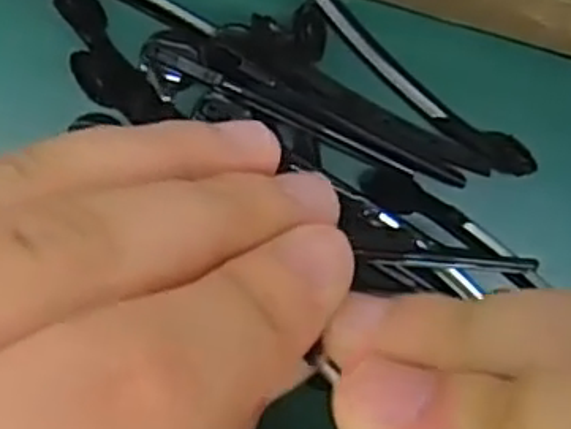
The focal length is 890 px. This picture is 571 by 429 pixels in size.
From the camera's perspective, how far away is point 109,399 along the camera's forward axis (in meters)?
0.09

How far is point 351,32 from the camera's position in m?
0.24

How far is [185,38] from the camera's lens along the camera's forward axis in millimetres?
230

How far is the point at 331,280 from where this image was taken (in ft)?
0.39

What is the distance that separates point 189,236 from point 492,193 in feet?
0.47

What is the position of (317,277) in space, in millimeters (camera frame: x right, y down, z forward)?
(4, 8, 119)

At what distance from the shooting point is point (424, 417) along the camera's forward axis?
104 mm

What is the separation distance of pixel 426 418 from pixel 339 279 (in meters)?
0.03

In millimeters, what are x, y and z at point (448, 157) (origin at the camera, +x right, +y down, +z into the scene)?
(43, -15, 236)

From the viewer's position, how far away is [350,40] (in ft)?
0.77

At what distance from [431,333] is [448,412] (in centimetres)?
1.7

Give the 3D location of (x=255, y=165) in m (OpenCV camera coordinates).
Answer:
(-0.005, -0.007, 0.137)

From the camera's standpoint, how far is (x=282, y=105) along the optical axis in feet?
0.75

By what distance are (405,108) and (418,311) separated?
4.80 inches

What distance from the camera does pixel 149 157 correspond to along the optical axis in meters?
0.13

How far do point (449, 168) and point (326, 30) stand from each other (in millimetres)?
49

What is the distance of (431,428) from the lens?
0.337 feet
